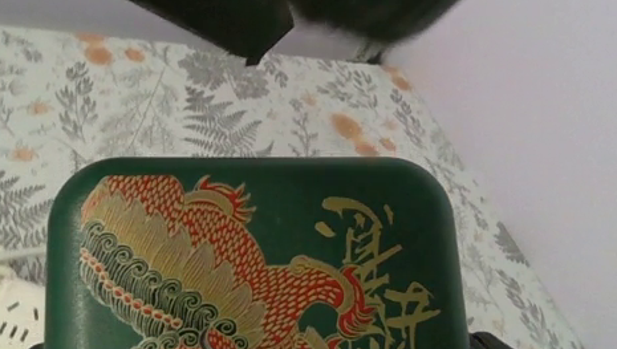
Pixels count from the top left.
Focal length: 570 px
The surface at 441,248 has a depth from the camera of 3 inches.
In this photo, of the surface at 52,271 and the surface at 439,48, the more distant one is the surface at 439,48.
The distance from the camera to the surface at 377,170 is 3 inches.
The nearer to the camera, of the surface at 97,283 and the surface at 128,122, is the surface at 97,283.
